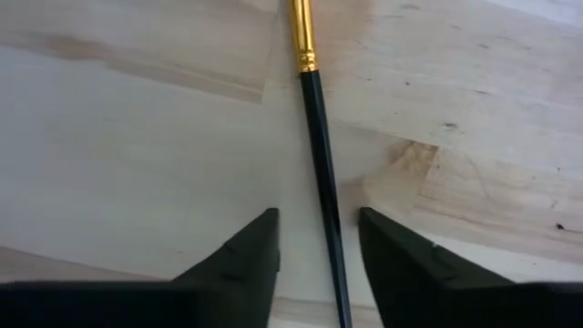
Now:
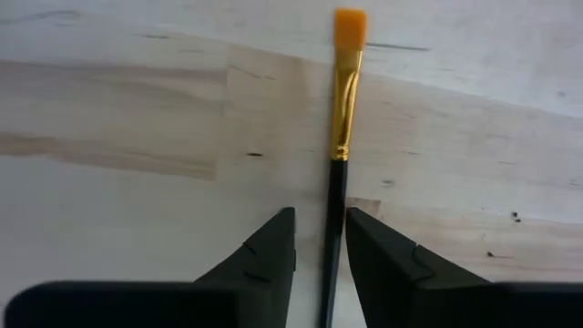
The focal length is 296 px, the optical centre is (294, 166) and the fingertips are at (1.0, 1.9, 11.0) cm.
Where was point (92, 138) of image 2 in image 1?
[138, 46]
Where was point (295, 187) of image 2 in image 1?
[347, 119]
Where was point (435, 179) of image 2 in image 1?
[506, 126]
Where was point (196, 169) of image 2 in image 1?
[241, 90]
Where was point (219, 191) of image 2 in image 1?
[264, 118]
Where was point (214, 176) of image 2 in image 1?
[260, 100]
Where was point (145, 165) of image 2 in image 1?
[189, 81]
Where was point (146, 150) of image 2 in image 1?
[191, 65]
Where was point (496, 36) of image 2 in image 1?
out of view
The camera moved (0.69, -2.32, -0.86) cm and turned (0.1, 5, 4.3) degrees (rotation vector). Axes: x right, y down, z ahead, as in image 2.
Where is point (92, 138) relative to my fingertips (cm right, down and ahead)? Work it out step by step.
In image 1: (138, 46)
Lens distortion: small
Without the rotation = (138, 46) rotated by (-0.1, -5, -4.3) degrees = (94, 54)
Shift in y = 54 − 138 = -84 px
Pixels from centre = 54 − 166 = -112 px
Depth = (focal length × move down − pixels from centre × move ahead) / shift = (296 × (-2.32) − (-112) × (-0.86)) / (-84) = (-686.72 − 96.32) / (-84) = -783.04 / (-84) = 9.3 cm
Right of the camera = (x − centre x) × depth / focal length = (92 − 294) × 9.3 / 296 = -6.3 cm
Down from the camera = (y − centre y) × depth / focal length = (138 − 166) × 9.3 / 296 = -0.9 cm
Offset = (right, down, depth) − fingertips = (-6.3, -0.9, 9.3) − (1.0, 1.9, 11.0) = (-7.3, -2.8, -1.7) cm
Is that point where the fingertips would close? no
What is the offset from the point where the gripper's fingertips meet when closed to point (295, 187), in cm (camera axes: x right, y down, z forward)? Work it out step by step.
In image 1: (347, 119)
Lens distortion: small
Without the rotation = (347, 119) rotated by (-0.1, -5, -4.3) degrees = (317, 117)
Shift in y = 117 − 187 = -70 px
Pixels from centre = 117 − 166 = -49 px
Depth = (focal length × move down − pixels from centre × move ahead) / shift = (296 × (-2.32) − (-49) × (-0.86)) / (-70) = (-686.72 − 42.14) / (-70) = -728.86 / (-70) = 10.4 cm
Right of the camera = (x − centre x) × depth / focal length = (295 − 294) × 10.4 / 296 = 0.0 cm
Down from the camera = (y − centre y) × depth / focal length = (187 − 166) × 10.4 / 296 = 0.7 cm
Offset = (right, down, depth) − fingertips = (0.0, 0.7, 10.4) − (1.0, 1.9, 11.0) = (-1.0, -1.2, -0.6) cm
Is that point where the fingertips would close? maybe
